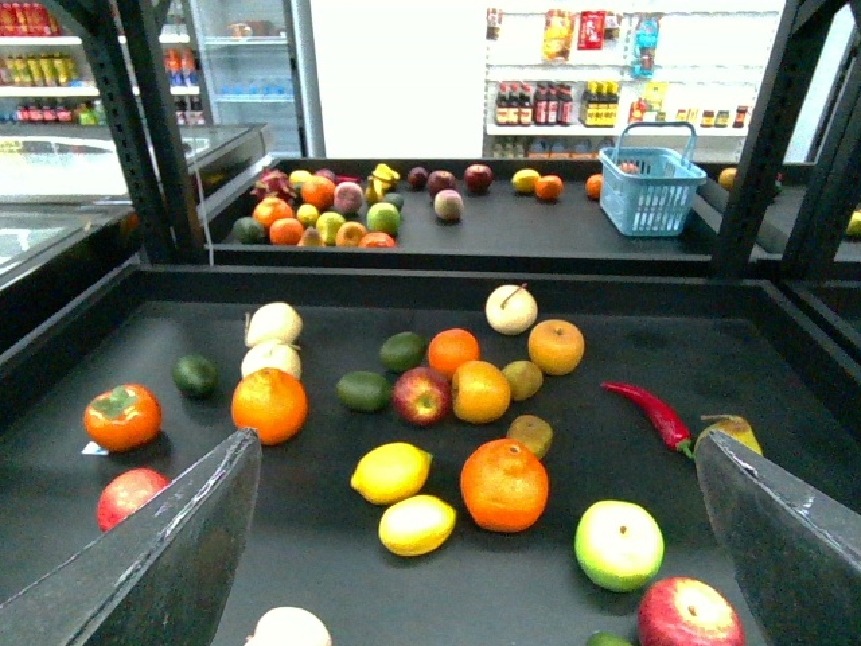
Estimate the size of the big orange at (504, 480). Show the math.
Actual size ≈ 9.8 cm
Opposite edges: (504, 439), (504, 530)
Apparent size = 530 − 439 = 91 px
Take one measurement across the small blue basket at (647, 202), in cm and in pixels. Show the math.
Actual size ≈ 30.4 cm
Opposite edges: (604, 180), (706, 178)
Apparent size = √((706 − 604)² + (180 − 178)²) = 102 px
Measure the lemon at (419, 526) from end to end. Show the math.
Actual size ≈ 8.0 cm
Opposite edges: (380, 526), (454, 526)
Apparent size = 454 − 380 = 74 px
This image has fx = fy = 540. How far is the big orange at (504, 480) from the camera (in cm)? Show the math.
Depth = focal length × actual size ÷ apparent size = 540 × 9.8 ÷ 91 = 58.2 cm
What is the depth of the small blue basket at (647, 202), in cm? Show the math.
Depth = focal length × actual size ÷ apparent size = 540 × 30.4 ÷ 102 = 160.9 cm
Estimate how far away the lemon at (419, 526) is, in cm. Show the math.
Depth = focal length × actual size ÷ apparent size = 540 × 8.0 ÷ 74 = 58.4 cm
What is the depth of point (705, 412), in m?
0.79
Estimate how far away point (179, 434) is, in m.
0.74
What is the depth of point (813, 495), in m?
0.08
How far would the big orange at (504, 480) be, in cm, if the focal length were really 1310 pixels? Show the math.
Depth = focal length × actual size ÷ apparent size = 1310 × 9.8 ÷ 91 = 141.1 cm
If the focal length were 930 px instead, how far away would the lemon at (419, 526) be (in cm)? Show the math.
Depth = focal length × actual size ÷ apparent size = 930 × 8.0 ÷ 74 = 100.5 cm
